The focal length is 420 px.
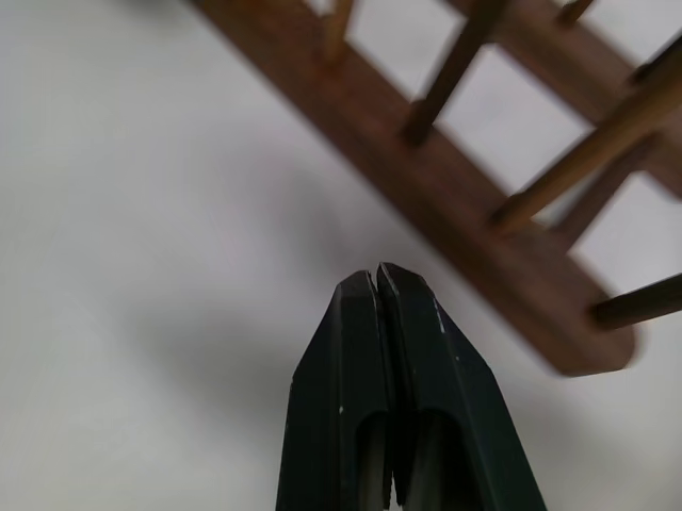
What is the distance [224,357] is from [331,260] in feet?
0.142

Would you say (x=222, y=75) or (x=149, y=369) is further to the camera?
(x=222, y=75)

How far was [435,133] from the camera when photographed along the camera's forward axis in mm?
132

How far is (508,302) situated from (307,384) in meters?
0.086

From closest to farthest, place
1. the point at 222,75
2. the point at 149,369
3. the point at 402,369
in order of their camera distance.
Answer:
1. the point at 402,369
2. the point at 149,369
3. the point at 222,75

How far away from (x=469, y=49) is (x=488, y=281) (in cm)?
6.6

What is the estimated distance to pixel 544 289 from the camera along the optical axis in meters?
0.122

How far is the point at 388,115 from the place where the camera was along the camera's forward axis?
0.432 ft

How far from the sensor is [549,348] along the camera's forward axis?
127 mm

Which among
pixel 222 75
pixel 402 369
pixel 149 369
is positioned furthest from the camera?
pixel 222 75

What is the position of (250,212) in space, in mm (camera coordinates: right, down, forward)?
(-26, -13, 131)

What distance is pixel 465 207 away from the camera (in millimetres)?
126

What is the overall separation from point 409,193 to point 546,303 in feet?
0.170

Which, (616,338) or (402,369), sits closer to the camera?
(402,369)

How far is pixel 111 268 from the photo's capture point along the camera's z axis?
116mm

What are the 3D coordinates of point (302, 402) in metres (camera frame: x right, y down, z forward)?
(-0.005, 0.021, 0.061)

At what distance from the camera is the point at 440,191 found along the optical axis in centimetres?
12.7

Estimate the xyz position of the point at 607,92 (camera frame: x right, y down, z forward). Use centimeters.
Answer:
(11.0, -6.5, 16.5)

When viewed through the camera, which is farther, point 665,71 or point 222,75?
point 222,75

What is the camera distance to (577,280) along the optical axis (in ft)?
0.403

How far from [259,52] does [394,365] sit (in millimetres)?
123

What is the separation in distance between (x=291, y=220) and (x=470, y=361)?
3.18 inches

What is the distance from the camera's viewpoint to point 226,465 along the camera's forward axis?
0.339 feet
